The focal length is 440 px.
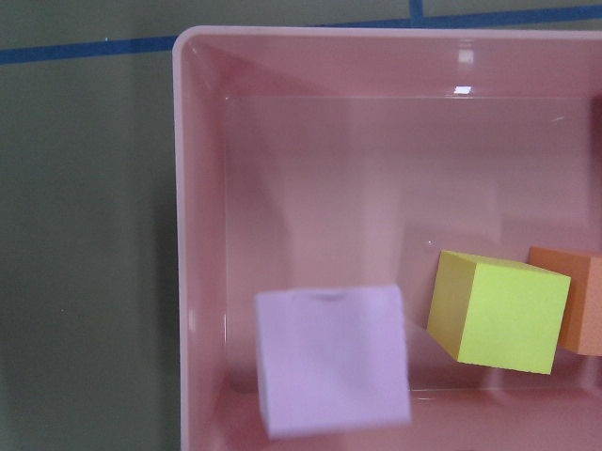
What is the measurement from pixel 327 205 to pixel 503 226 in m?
0.134

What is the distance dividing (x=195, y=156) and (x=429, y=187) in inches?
6.94

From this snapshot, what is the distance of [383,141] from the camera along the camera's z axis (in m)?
0.323

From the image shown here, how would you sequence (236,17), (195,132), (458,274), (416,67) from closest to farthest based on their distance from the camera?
(195,132)
(416,67)
(458,274)
(236,17)

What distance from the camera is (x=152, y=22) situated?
316mm

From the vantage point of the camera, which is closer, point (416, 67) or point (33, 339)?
point (416, 67)

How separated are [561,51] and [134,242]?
302 millimetres

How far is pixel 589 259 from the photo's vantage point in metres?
0.271

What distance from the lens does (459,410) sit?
1.042ft

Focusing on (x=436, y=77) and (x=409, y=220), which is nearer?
(x=436, y=77)

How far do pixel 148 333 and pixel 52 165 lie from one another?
0.466 feet

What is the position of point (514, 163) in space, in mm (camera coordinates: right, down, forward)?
(160, -48, 327)

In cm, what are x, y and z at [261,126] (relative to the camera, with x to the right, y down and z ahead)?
(-2.9, -7.4, 32.0)

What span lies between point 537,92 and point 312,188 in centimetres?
17.7

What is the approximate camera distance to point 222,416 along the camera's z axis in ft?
0.978

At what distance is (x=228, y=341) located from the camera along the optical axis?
0.329 metres

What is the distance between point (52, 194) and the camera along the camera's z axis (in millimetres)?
321

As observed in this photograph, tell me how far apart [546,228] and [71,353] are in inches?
14.63

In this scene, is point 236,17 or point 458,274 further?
point 236,17

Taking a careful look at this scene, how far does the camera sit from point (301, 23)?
1.045ft

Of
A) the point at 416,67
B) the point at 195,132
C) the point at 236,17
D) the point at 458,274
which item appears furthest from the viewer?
the point at 236,17

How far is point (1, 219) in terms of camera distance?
32.0 centimetres

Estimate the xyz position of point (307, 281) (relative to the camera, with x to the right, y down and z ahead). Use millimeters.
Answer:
(5, 41, 328)
